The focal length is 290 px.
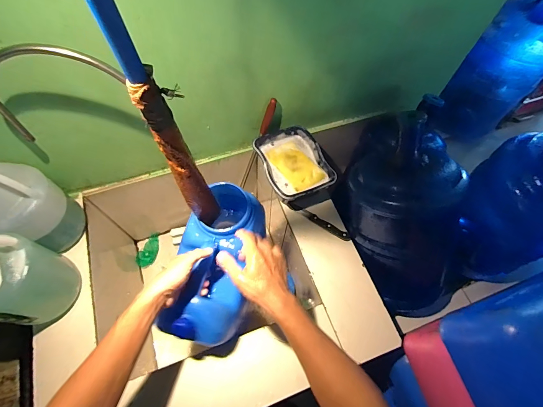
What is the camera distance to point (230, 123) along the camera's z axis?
77.2cm

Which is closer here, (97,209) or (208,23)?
(208,23)

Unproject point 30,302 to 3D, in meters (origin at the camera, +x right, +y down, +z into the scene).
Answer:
(-0.447, 0.184, 0.541)

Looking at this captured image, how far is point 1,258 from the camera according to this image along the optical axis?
1.644ft

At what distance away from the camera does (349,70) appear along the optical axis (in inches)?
30.06

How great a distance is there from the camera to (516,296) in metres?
0.457

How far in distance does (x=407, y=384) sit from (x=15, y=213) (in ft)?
2.954

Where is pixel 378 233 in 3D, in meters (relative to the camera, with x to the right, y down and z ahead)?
(0.239, 0.068, 0.651)

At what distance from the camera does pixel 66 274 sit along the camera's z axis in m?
0.591

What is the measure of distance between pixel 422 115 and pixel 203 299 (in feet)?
1.871

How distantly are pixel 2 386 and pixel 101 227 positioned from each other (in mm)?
449

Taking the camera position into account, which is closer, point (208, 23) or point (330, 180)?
point (208, 23)

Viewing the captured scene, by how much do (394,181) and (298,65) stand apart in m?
0.346

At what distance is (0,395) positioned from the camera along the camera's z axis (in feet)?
2.084

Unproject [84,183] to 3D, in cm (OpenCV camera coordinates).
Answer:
(-50.5, -5.3, 78.7)

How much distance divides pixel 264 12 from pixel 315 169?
36.7cm

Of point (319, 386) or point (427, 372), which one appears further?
point (427, 372)

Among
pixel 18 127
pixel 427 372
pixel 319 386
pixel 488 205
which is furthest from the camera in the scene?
pixel 488 205

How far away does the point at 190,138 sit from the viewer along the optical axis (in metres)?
0.754

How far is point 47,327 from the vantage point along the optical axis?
2.095 feet

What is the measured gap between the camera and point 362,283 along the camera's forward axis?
2.261 ft

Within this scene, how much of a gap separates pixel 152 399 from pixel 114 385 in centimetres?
22.5

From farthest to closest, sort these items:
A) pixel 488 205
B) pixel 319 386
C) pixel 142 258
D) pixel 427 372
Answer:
pixel 142 258, pixel 488 205, pixel 427 372, pixel 319 386
